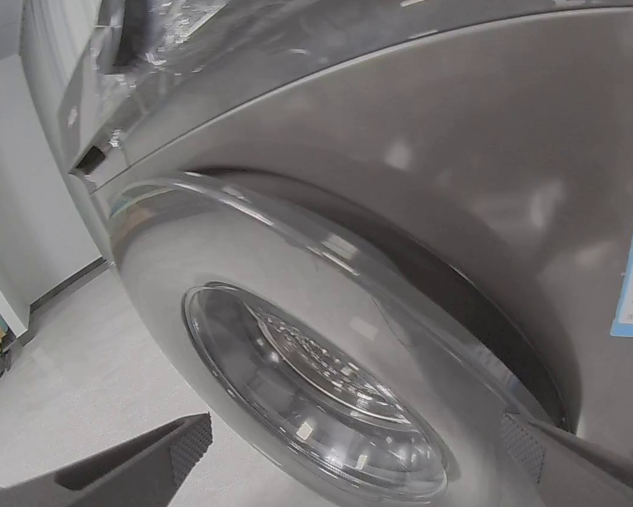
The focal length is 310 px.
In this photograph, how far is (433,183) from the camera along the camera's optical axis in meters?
0.106

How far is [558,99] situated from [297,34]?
0.303 ft

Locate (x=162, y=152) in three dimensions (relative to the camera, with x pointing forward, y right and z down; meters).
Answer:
(0.199, -0.107, -0.069)

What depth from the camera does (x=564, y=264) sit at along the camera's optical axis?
0.090 metres

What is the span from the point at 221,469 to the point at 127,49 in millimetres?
923

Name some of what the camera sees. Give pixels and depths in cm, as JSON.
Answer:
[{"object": "door", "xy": [315, 378], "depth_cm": 42.5}]

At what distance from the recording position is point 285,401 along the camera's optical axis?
1.362 ft

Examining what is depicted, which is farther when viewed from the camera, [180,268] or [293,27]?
[180,268]

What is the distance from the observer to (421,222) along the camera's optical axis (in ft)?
0.387

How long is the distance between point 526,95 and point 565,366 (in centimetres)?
11.6

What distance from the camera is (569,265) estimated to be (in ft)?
0.292

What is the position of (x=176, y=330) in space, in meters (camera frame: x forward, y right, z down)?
(0.339, -0.163, 0.088)

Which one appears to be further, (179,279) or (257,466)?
(257,466)

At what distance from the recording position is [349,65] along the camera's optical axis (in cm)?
10.0

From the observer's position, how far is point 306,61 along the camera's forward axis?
10.7 cm

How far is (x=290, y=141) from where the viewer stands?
134 millimetres

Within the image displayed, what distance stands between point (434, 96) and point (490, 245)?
5.8 cm

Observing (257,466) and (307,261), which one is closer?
(307,261)
